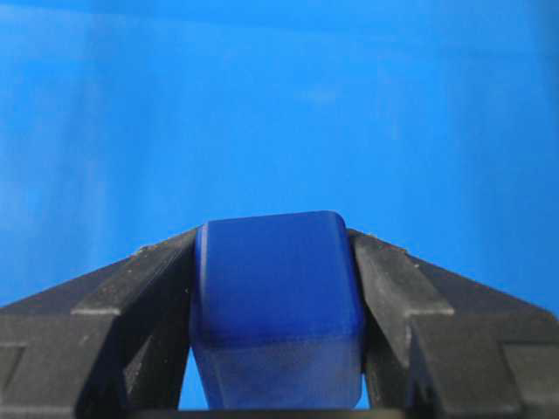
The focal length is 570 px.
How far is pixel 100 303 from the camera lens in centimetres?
9.5

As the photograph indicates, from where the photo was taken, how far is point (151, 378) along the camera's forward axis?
0.392 ft

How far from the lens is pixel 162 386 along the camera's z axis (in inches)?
4.70

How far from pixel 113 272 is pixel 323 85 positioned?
37.3 cm

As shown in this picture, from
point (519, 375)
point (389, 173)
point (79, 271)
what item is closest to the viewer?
point (519, 375)

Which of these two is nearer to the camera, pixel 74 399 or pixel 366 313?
pixel 74 399

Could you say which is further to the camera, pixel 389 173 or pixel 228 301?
pixel 389 173

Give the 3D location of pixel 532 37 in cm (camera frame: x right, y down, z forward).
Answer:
(21.6, -15.2, 47.9)

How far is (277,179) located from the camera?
429mm

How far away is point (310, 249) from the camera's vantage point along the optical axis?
13.8 cm

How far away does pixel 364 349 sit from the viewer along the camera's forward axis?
5.28 inches

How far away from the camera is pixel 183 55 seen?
45.7 centimetres

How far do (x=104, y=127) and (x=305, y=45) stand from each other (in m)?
0.17

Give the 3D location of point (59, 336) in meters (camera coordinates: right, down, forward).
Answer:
(-0.031, 0.017, 0.083)

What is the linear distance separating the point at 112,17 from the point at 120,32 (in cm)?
1.6

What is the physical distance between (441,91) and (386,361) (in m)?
0.38

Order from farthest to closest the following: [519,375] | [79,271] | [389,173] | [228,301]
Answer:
[389,173], [79,271], [228,301], [519,375]

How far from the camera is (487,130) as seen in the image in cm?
45.4

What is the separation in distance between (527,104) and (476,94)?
42mm

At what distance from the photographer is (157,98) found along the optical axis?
44.3cm

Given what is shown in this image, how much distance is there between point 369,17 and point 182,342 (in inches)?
16.31

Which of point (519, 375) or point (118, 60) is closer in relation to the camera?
point (519, 375)

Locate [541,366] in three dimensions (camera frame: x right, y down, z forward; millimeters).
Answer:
(37, 21, 78)
